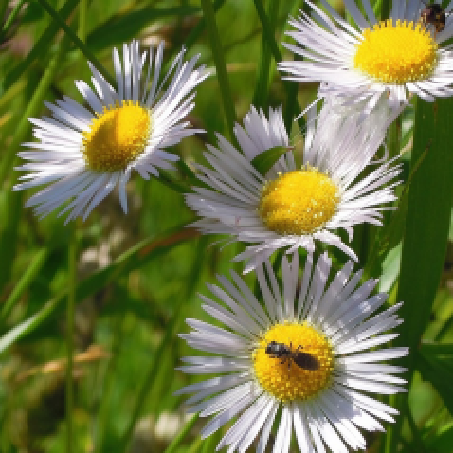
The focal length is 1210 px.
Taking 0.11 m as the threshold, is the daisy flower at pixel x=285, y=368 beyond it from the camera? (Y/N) Y
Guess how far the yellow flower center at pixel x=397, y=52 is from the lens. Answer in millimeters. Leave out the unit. 184
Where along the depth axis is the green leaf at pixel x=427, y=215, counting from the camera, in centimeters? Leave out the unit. 18.7
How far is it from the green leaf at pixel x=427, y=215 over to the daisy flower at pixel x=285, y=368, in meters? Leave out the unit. 0.033
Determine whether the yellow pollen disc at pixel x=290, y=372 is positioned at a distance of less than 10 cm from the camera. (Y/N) N
